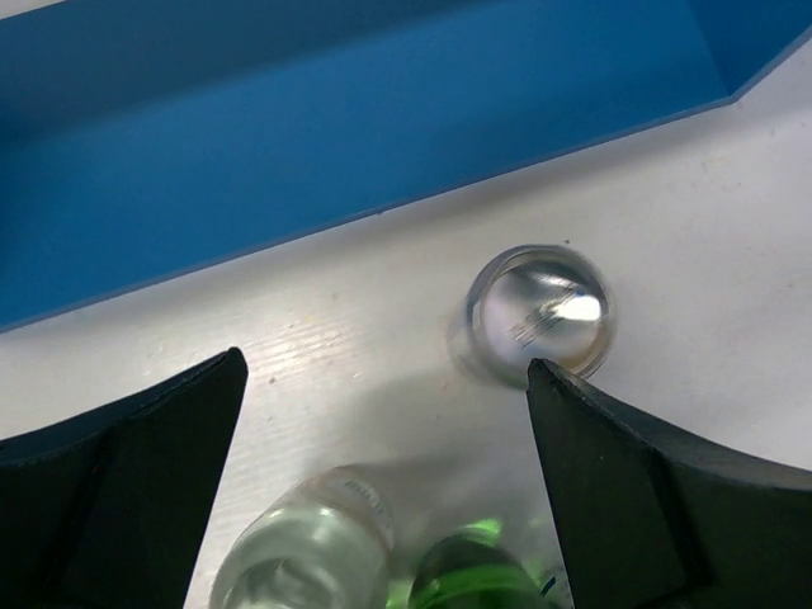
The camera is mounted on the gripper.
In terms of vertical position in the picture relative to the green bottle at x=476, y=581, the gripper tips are further up.
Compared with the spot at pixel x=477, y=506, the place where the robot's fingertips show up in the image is higher.
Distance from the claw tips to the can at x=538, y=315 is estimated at 51 millimetres.
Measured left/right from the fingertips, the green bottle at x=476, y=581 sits 38 millimetres right.
